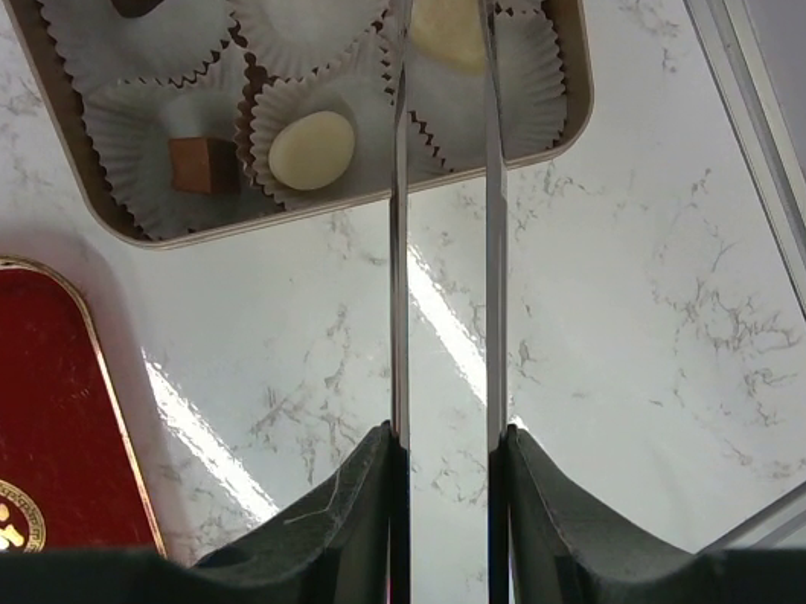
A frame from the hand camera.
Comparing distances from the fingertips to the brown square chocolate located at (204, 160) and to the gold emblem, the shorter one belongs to the brown square chocolate.
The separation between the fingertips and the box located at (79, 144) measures 16cm.
